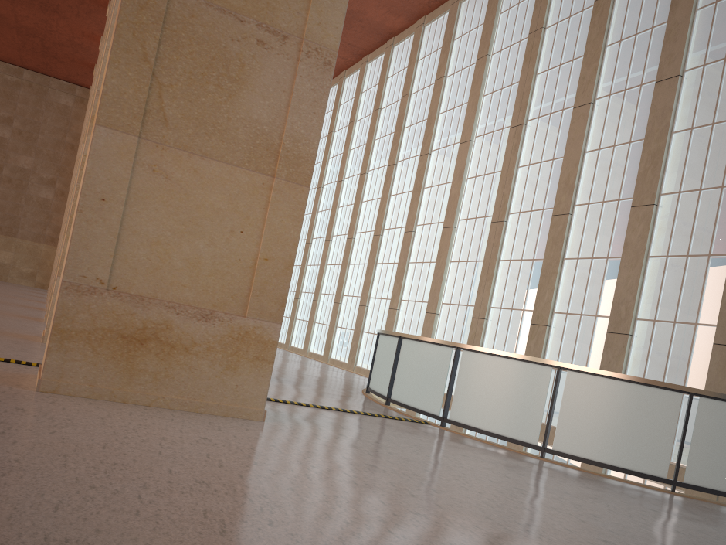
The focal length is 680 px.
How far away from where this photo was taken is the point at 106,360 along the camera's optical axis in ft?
29.7

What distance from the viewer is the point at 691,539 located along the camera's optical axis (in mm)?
7527

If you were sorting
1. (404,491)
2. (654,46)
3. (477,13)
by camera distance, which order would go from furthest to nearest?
(477,13), (654,46), (404,491)

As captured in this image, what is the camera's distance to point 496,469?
9.79 m

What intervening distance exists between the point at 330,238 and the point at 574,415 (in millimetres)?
28240

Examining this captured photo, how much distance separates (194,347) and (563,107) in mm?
17246

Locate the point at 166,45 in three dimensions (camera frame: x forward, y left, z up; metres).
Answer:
(9.45, 2.64, 3.03)

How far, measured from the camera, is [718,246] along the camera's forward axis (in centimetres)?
1621

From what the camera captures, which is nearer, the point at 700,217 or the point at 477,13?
the point at 700,217

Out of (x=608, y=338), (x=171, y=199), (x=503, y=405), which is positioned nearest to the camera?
(x=171, y=199)

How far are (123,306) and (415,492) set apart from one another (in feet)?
15.3

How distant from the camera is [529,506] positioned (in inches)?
299

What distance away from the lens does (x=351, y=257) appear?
3611 cm

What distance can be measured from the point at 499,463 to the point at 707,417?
363cm

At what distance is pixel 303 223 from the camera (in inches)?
1750

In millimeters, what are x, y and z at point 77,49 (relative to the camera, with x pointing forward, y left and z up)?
(49756, 20163, 15710)

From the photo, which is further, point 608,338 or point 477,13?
point 477,13

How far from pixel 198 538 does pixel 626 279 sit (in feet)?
53.2

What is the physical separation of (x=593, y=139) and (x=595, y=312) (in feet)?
18.1

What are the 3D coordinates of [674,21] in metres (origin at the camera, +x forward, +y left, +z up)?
(19.08, -8.49, 6.81)

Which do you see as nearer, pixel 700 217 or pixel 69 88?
pixel 700 217

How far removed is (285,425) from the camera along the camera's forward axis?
9972mm

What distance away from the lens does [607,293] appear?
62.6ft
